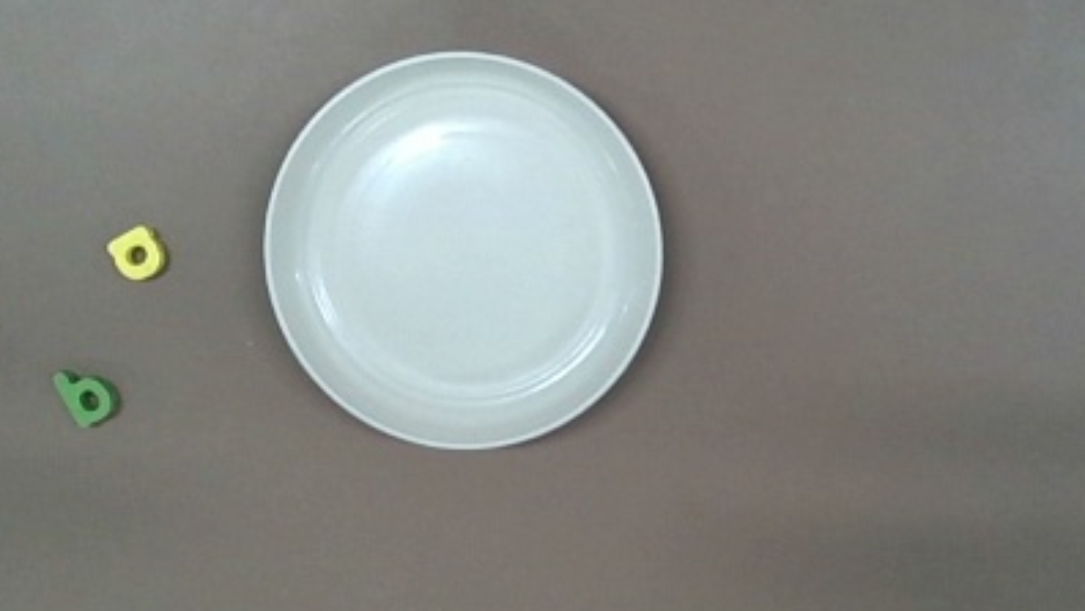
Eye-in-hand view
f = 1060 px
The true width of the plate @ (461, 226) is 197mm.
